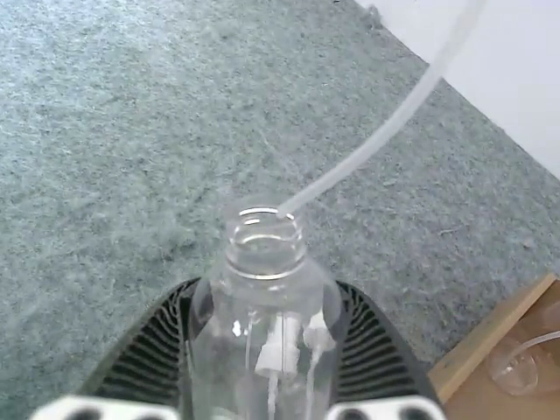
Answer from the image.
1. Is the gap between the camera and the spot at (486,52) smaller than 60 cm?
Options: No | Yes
Yes
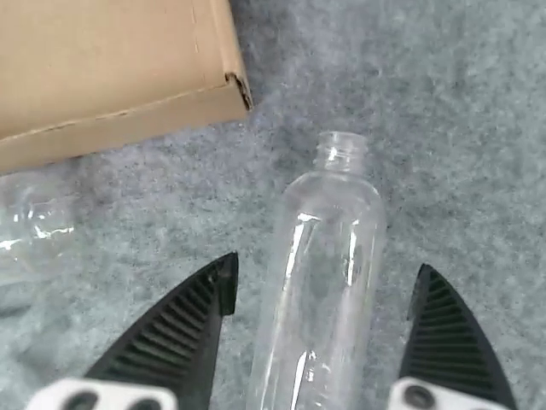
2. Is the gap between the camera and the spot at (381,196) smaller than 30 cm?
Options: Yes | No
Yes
